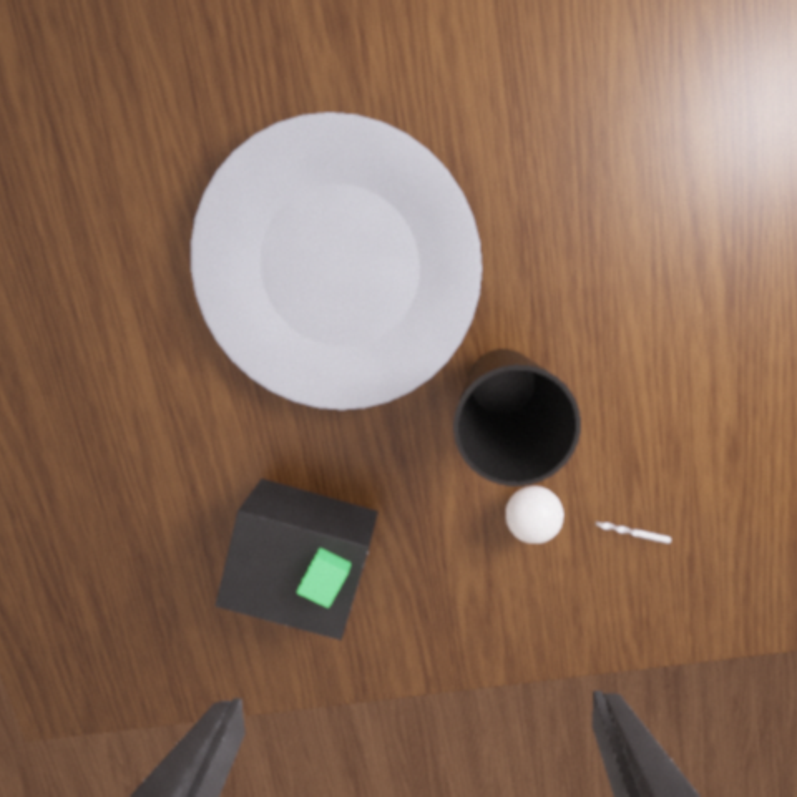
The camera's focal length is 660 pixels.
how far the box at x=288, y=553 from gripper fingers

328 mm

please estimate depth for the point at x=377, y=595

550 mm

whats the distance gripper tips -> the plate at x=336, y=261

366 mm

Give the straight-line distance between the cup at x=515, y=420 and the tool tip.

336 mm

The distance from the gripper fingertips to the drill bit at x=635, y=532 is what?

401 mm

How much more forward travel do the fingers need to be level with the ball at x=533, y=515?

313 mm

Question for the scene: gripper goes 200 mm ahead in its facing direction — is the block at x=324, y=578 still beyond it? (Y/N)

Y

